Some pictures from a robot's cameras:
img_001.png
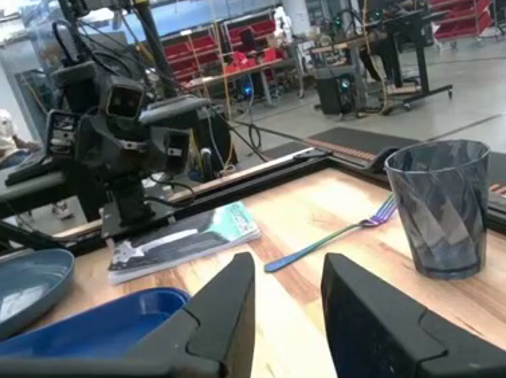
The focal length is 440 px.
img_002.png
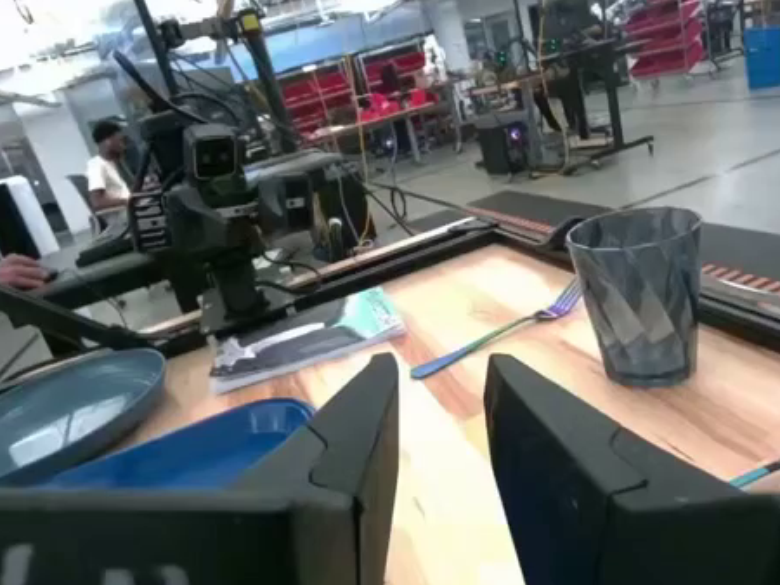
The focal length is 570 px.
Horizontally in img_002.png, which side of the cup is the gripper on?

Left

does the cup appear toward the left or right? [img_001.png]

Right

